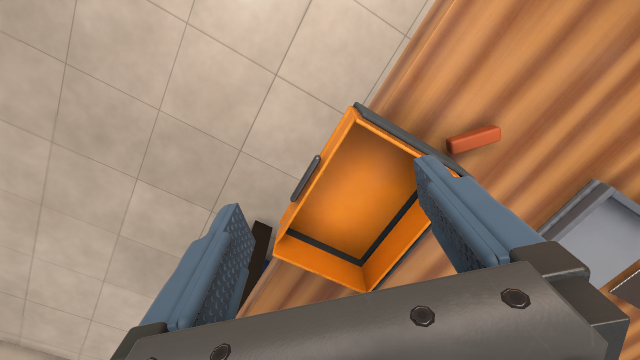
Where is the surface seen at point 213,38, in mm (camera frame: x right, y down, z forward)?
(-331, -439, 864)

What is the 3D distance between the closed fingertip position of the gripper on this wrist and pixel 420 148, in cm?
10.2

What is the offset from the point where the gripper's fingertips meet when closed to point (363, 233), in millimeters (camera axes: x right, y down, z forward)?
(42, 45, 145)

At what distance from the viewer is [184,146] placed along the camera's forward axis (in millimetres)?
1013

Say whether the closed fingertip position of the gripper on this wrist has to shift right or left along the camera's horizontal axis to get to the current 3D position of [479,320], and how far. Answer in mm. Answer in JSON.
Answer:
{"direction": "right", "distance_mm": 25}

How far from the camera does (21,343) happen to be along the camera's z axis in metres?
1.47

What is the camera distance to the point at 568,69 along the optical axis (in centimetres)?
23.8

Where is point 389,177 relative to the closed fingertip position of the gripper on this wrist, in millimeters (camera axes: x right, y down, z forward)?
(62, -15, 117)

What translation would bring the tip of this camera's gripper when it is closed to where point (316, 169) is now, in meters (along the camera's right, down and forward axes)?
(-0.008, -0.022, 0.090)

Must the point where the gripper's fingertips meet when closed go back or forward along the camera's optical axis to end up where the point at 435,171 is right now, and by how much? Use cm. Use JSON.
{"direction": "back", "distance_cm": 3.0}

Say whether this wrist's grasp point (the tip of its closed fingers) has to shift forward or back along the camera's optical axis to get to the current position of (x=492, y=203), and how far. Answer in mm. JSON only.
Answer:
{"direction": "back", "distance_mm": 59}

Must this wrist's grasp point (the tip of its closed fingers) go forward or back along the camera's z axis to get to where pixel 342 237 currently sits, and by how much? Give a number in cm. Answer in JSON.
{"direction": "forward", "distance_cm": 14.7}

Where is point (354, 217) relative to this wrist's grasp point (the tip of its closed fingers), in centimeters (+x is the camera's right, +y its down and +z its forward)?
(3.1, 2.6, 13.6)

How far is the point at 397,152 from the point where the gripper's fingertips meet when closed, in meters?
0.13

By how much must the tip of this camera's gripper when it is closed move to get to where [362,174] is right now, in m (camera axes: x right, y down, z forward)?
(0.036, -0.018, 0.115)

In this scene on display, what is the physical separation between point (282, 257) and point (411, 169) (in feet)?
0.48

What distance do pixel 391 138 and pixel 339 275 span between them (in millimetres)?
143

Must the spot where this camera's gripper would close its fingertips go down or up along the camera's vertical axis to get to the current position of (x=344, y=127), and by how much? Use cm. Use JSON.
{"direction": "up", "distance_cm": 5.4}

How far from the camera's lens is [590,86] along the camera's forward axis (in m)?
0.24

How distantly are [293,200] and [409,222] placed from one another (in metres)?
0.11
